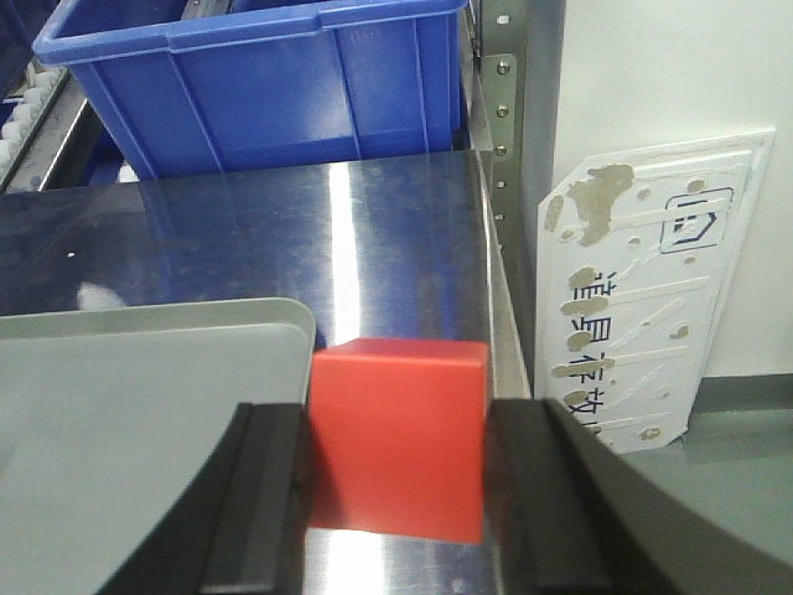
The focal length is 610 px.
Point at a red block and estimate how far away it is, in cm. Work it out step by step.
Pixel: (394, 403)
Edges: (314, 437), (482, 442)
Span in the image = sqrt((482 - 314)**2 + (442 - 437)**2) = 168 px
Actual span ~ 3.0 cm
Depth = focal length * actual span / span in the image = 610 * 3.0 / 168 = 10.9 cm
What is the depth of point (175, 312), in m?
0.423
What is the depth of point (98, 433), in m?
0.372
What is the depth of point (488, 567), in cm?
29.6
